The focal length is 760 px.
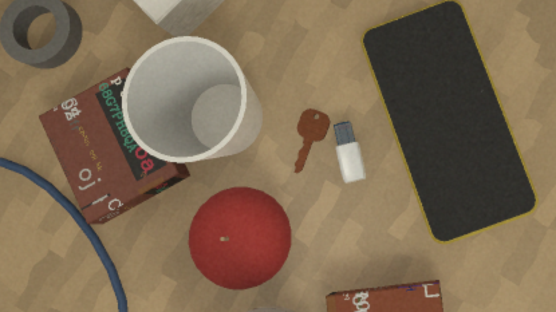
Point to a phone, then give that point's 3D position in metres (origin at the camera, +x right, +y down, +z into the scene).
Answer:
(448,122), at (0.114, -0.022, 0.502)

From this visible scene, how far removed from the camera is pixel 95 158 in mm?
536

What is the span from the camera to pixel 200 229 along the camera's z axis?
484 mm

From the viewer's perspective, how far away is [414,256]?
0.508 metres

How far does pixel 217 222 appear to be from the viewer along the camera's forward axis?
47.9 centimetres

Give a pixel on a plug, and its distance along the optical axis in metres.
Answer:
(349,153), 0.509 metres

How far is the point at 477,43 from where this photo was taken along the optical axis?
50.3 centimetres
